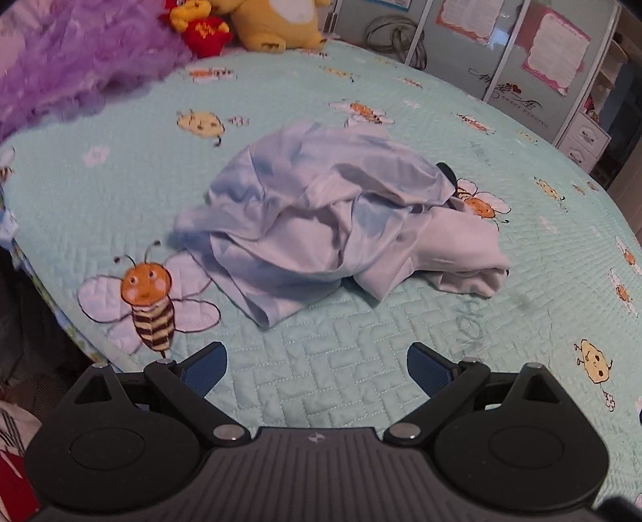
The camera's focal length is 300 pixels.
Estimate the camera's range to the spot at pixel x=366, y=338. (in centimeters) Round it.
25 cm
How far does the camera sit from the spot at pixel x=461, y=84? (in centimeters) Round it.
175 cm
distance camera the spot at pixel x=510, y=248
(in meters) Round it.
0.39 m
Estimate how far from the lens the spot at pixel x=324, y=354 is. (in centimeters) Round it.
23 cm
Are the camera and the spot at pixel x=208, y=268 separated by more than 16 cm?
yep
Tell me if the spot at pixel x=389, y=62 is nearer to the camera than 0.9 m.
nope
